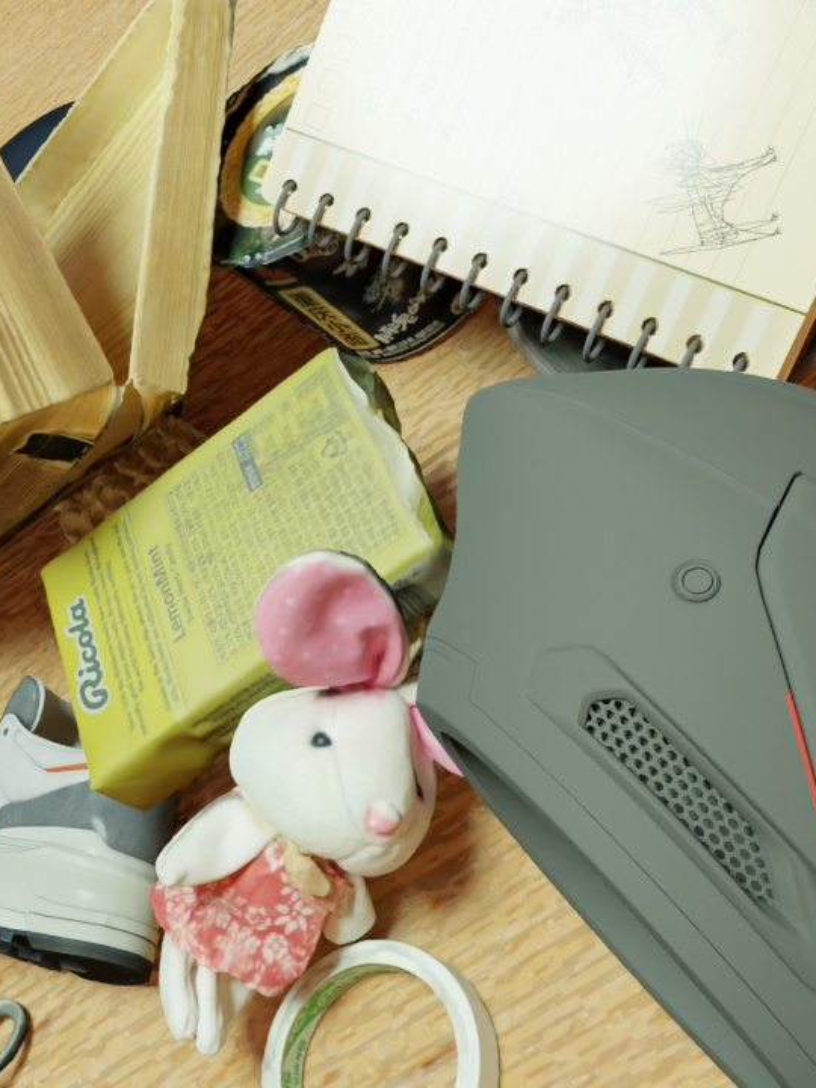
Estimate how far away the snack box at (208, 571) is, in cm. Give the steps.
Endpoints: (73, 717), (415, 463)
Actual size ≈ 17.7 cm
Apparent size = √((415 − 73)² + (717 − 463)²) = 426 px
Focal length ≈ 1390 px
Distance = focal length × actual size / apparent size = 1390 × 17.7 / 426 = 57.8 cm
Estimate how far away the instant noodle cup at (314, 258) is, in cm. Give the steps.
Endpoints: (232, 94), (398, 361)
Actual size ≈ 15.3 cm
Apparent size = √((398 − 232)² + (361 − 94)²) = 314 px
Distance = focal length × actual size / apparent size = 1390 × 15.3 / 314 = 67.7 cm
